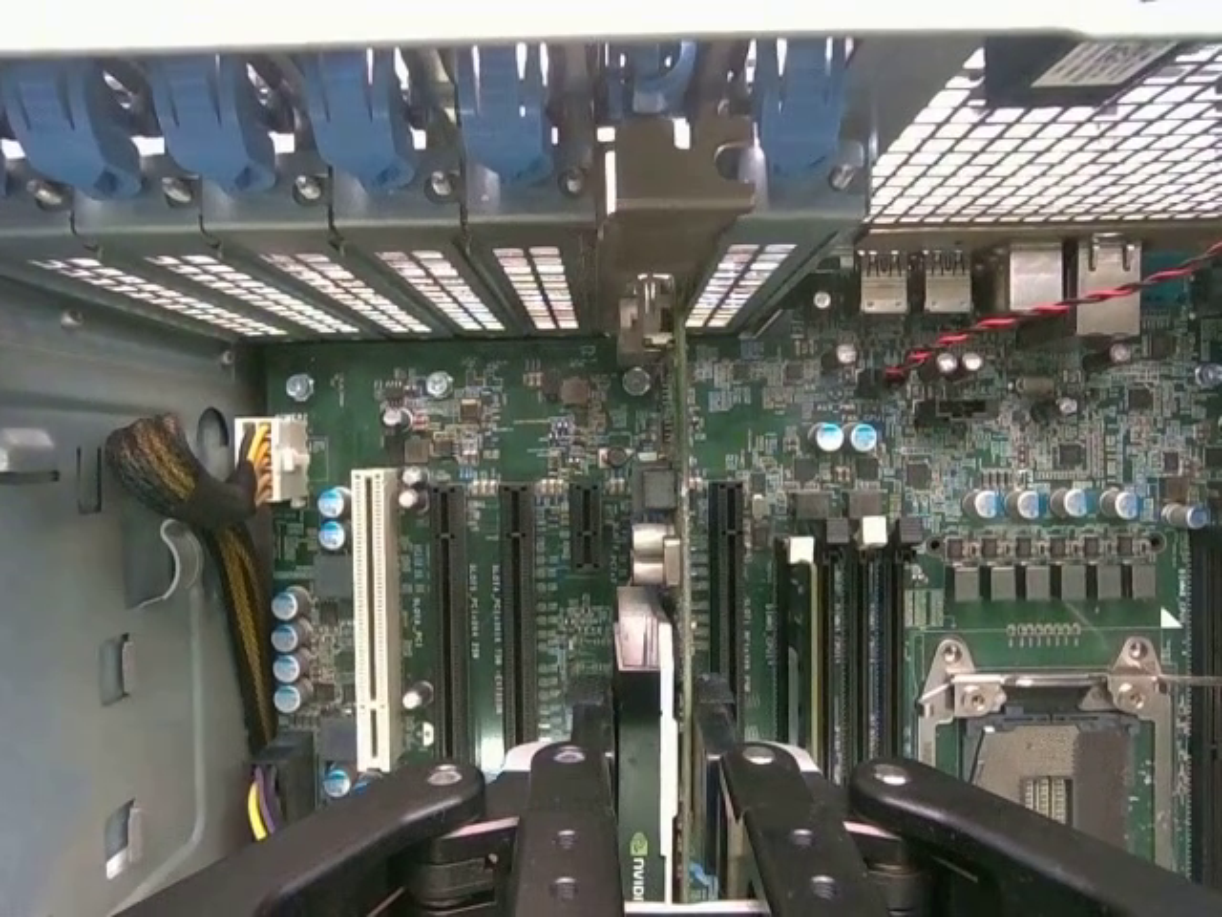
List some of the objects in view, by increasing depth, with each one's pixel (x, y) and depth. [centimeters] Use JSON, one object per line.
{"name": "blue plastic clip", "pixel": [356, 106], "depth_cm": 9.8}
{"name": "blue plastic clip", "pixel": [209, 111], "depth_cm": 9.9}
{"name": "blue plastic clip", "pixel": [63, 117], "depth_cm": 9.9}
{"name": "blue plastic clip", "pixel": [799, 109], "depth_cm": 10.0}
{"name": "blue plastic clip", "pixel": [505, 125], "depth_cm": 10.1}
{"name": "blue plastic clip", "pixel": [659, 79], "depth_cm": 10.4}
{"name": "white PCI slot", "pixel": [375, 524], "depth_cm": 21.1}
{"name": "blue silver capacitor", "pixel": [293, 602], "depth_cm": 21.4}
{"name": "blue silver capacitor", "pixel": [333, 535], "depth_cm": 21.4}
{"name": "blue silver capacitor", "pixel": [333, 503], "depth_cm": 21.4}
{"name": "blue silver capacitor", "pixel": [823, 436], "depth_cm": 21.4}
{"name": "blue silver capacitor", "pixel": [289, 698], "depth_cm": 21.4}
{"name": "black RAM slot", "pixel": [585, 499], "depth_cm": 21.5}
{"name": "blue silver capacitor", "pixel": [862, 436], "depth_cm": 21.5}
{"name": "black RAM slot", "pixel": [1205, 621], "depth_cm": 21.6}
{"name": "black PCIe slot", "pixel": [518, 524], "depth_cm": 21.6}
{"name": "blue silver capacitor", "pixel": [337, 782], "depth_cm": 21.6}
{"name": "black PCIe slot", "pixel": [447, 503], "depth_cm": 21.8}
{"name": "black PCIe slot", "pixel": [726, 499], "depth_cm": 21.8}
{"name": "green motherboard", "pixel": [980, 575], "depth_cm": 21.9}

